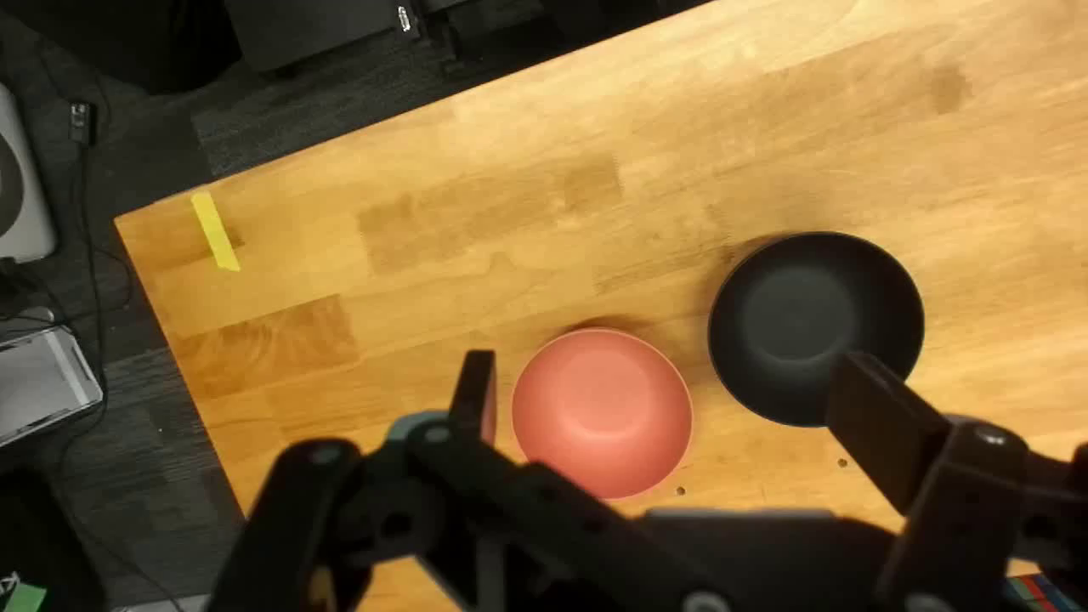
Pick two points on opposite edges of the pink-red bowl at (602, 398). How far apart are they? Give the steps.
Real size ≈ 17.3 cm
Opposite edges: (525, 367), (684, 453)
Apparent size = sqrt((684 - 525)^2 + (453 - 367)^2) = 181 px
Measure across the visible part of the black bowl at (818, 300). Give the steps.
Real size ≈ 17.3 cm
Opposite edges: (720, 378), (906, 271)
Apparent size = sqrt((906 - 720)^2 + (378 - 271)^2) = 215 px
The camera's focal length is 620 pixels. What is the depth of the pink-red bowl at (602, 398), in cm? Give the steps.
Depth = focal length * real size / apparent size = 620 * 17.3 / 181 = 59.3 cm
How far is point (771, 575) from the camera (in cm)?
8.4
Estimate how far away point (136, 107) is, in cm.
153.8
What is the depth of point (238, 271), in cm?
68.1
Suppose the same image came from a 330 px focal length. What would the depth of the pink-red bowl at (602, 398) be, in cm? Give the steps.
Depth = focal length * real size / apparent size = 330 * 17.3 / 181 = 31.5 cm
